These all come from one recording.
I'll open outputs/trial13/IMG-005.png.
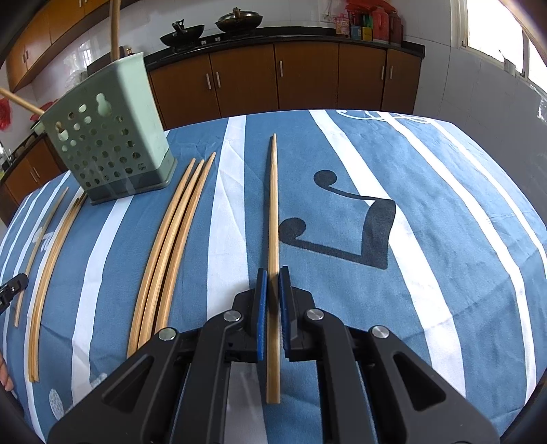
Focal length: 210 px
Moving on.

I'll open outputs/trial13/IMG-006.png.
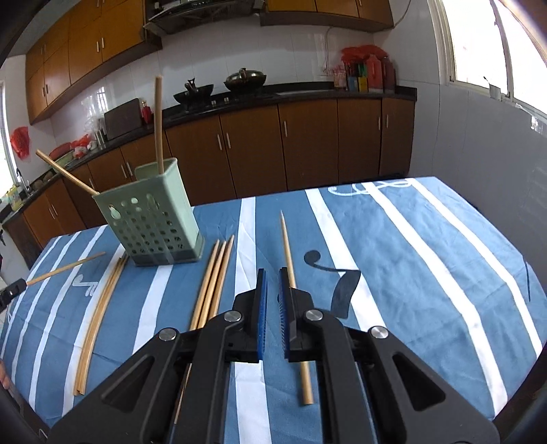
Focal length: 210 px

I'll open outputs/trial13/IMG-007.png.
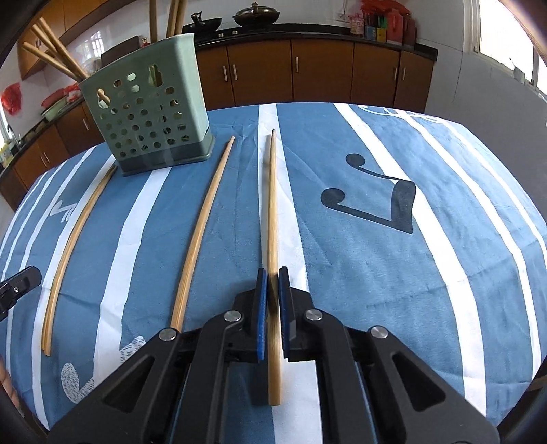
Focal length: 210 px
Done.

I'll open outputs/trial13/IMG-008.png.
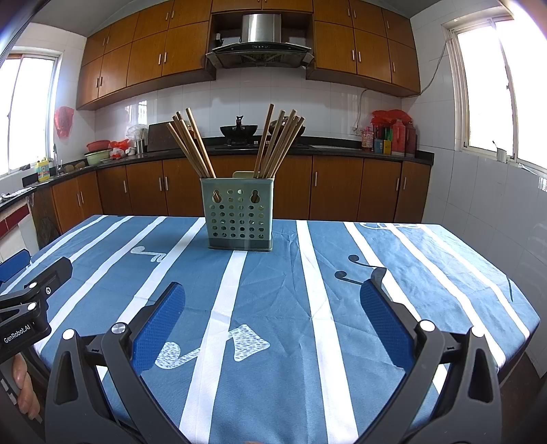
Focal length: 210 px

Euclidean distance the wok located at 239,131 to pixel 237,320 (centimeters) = 157
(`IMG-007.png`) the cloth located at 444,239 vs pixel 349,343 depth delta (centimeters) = 8
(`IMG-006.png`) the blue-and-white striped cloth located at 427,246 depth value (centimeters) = 26
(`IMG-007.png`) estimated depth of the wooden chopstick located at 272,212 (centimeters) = 16
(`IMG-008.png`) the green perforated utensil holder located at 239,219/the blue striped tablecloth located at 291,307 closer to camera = blue striped tablecloth
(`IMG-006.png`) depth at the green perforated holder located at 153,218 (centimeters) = 25
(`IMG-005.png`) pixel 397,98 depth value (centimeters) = 124
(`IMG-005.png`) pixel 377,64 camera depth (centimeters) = 103
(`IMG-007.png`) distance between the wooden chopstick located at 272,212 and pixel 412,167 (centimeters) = 18
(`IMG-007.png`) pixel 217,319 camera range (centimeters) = 8
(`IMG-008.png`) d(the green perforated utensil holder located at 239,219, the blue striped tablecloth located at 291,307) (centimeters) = 19
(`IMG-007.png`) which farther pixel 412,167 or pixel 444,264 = pixel 412,167
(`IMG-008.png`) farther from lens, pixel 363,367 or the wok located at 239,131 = wok located at 239,131
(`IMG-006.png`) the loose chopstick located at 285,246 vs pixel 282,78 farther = pixel 282,78
